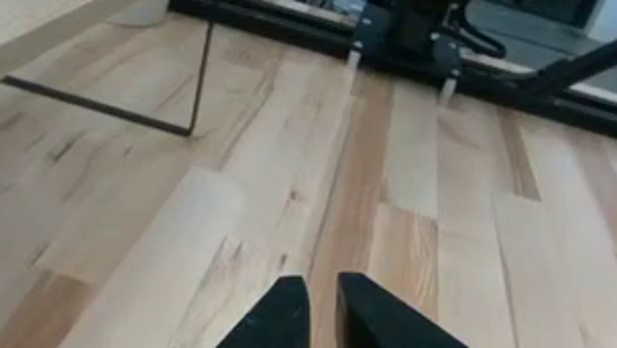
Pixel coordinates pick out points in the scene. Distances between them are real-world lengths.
Give an estimate of the distance between point column 43, row 37 and point column 558, row 139.

59.1 centimeters

From where the camera sits, does point column 558, row 82 lie nearer than point column 318, row 106?

No

In terms of distance from the camera, does point column 573, row 17 exceed point column 314, row 261?

Yes

From this vantage point, how far off is point column 381, row 153?

55.7 centimeters

What's the distance from my viewpoint to point column 558, row 139?

70.0 centimeters

How far does the camera sit from point column 43, row 37?

22.2 centimeters

Work out how far point column 314, row 261 is from point column 318, row 106.

24.3 centimeters

Estimate the real-world distance between point column 573, row 17 and point column 558, row 82.

375.8 centimeters

